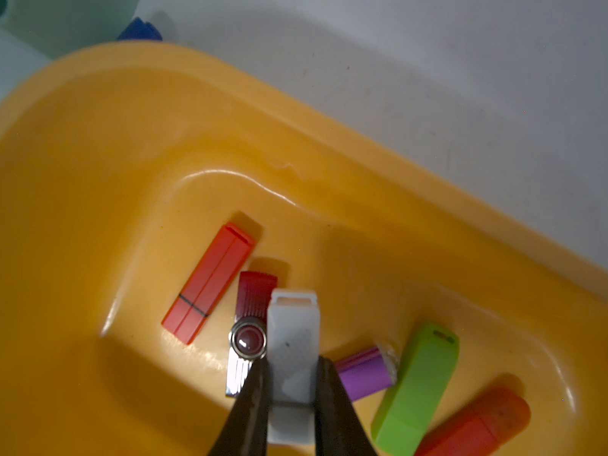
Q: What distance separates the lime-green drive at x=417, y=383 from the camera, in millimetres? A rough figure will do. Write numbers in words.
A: one hundred eighteen millimetres
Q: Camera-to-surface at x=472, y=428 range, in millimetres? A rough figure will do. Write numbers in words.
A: one hundred twenty-two millimetres
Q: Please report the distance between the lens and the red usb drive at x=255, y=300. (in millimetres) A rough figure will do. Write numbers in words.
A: one hundred fifteen millimetres
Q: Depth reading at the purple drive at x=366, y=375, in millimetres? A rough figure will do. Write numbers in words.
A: one hundred twenty millimetres
